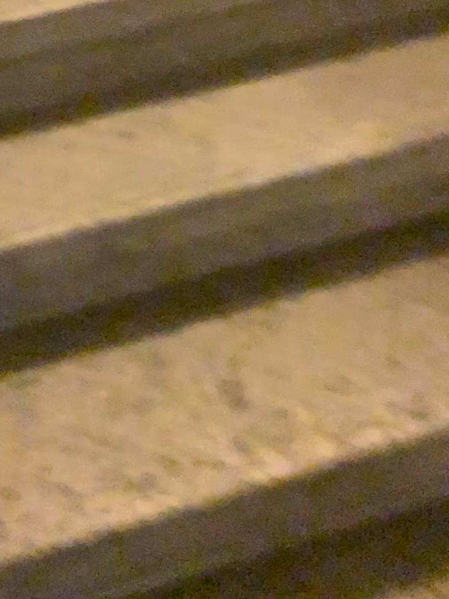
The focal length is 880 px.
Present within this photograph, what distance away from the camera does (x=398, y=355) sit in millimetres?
1044

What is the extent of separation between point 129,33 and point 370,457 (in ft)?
2.42

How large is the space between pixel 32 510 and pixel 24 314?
309 mm

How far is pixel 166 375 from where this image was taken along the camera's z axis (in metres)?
1.06

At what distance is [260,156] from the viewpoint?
1.14 metres

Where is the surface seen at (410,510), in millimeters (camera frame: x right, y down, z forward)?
(210, 236, 1031)

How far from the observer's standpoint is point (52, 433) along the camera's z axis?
1.01 m

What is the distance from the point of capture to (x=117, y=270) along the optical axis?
45.0 inches

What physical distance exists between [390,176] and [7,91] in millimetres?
589

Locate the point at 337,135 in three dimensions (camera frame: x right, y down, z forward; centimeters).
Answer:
(15, -22, 115)

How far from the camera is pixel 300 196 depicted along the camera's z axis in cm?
115

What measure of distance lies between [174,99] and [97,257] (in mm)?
335

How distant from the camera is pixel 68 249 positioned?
3.52 ft

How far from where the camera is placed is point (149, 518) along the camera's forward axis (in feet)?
3.05

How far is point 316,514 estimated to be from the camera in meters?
1.02

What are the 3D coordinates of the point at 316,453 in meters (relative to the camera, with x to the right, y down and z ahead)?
(0.10, 0.16, 0.96)
